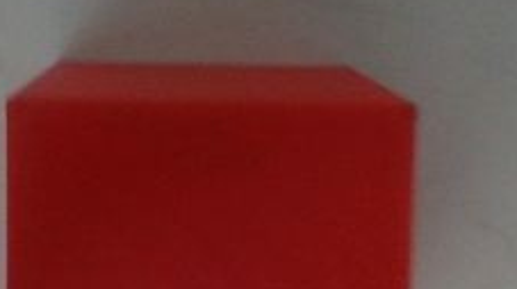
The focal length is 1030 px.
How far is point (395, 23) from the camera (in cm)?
16.9
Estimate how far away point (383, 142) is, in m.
0.141
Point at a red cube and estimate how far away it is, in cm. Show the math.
Location: (210, 180)
Opposite edges: (10, 279), (408, 279)
Apparent size = 408 − 10 = 398 px
True size ≈ 5.2 cm
Distance = focal length × true size ÷ apparent size = 1030 × 5.2 ÷ 398 = 13.5 cm
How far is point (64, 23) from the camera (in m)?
0.168
